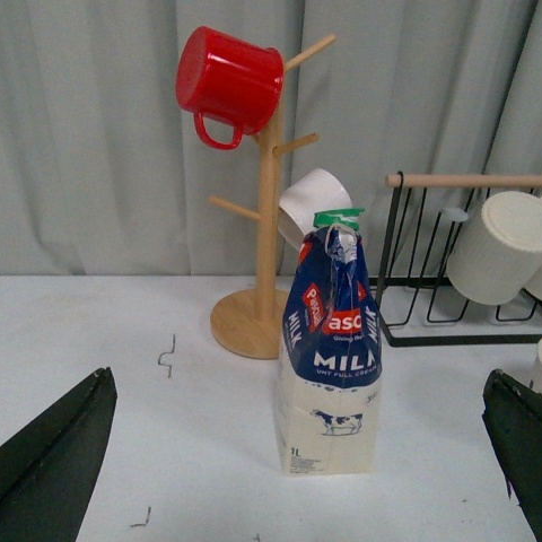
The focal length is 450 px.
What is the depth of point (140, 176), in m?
0.531
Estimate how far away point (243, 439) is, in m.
0.399
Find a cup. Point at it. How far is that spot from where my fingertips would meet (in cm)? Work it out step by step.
Where the fingertips would meet: at (290, 373), depth ≈ 10.2 cm
Cup: at (229, 79), depth ≈ 35.6 cm
Ahead = object depth − fingertip depth = 35.6 − 10.2 = 25.4 cm
Right of the fingertips ≈ -2.6 cm
Down from the fingertips ≈ -17.9 cm
Total distance = √(ahead² + right² + down²) = √(25.4² + (-2.6)² + (-17.9)²) = 31.2 cm
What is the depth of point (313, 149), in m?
0.514
